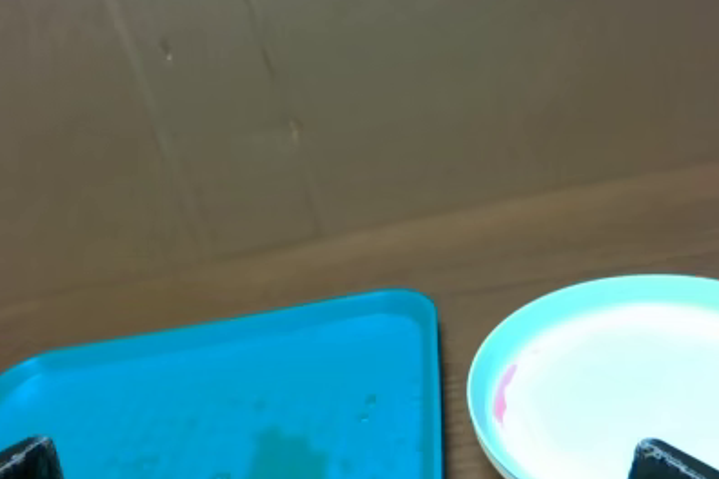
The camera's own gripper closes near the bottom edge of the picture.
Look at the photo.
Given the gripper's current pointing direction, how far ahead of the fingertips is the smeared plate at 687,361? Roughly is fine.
20 cm.
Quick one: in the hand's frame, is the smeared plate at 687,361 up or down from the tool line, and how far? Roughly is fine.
Down by 12 cm.
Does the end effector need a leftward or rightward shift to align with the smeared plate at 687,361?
Right.
